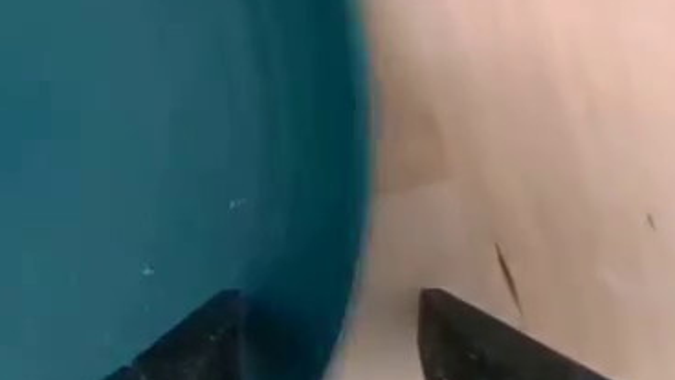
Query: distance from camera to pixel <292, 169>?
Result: About 10.8 centimeters
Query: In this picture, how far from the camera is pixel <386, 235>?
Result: About 10.6 centimeters
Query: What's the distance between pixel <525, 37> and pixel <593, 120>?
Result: About 1.7 centimeters
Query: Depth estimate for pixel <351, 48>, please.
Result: About 10.4 centimeters
